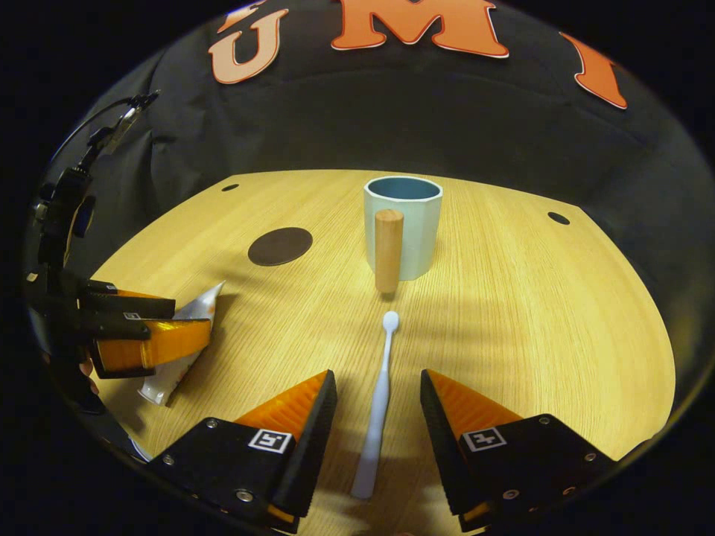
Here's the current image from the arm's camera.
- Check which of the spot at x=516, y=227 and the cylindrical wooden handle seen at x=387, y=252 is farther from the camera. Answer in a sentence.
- Of the spot at x=516, y=227 and the cylindrical wooden handle seen at x=387, y=252, the more remote from the camera is the spot at x=516, y=227.
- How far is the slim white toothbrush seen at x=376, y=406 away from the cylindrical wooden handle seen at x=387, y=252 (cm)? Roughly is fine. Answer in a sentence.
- The distance from the slim white toothbrush seen at x=376, y=406 to the cylindrical wooden handle seen at x=387, y=252 is 13 centimeters.
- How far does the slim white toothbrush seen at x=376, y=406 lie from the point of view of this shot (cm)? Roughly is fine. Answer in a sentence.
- From the lens, the slim white toothbrush seen at x=376, y=406 is about 14 centimeters away.
